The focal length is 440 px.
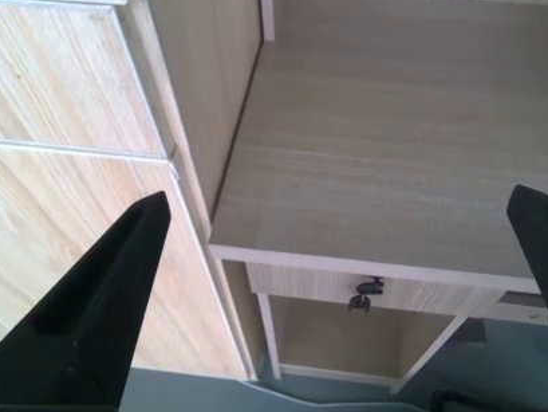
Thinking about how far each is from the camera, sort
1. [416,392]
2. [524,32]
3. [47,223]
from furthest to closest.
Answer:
[416,392] → [524,32] → [47,223]

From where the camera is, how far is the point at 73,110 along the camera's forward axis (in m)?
0.31

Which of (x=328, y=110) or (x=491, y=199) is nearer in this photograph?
(x=491, y=199)

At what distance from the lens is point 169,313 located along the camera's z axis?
0.63 meters

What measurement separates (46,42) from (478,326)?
1100 mm

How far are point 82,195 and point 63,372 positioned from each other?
1.160 feet

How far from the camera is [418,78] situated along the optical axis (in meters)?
0.55

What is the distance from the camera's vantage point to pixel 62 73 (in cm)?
28.5

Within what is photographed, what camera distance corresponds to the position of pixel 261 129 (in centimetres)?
50.5

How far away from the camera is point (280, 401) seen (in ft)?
3.24

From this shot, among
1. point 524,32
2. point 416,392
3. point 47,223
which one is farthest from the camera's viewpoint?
point 416,392

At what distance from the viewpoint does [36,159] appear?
1.200 feet

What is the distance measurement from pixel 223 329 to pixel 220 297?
123 mm

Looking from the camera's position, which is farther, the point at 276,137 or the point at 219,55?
the point at 276,137

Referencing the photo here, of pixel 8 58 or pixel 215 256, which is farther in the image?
pixel 215 256

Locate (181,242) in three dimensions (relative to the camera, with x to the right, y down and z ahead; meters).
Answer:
(-0.092, 0.036, 0.446)

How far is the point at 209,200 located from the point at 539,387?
0.97 meters

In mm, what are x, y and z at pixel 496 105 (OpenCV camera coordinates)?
(266, -120, 524)

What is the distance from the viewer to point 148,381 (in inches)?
40.19

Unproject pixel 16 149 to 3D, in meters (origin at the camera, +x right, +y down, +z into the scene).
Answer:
(-0.201, -0.044, 0.359)

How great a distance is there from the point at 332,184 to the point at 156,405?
77.7 centimetres

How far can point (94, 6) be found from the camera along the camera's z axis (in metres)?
0.24

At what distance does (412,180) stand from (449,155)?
0.06 meters
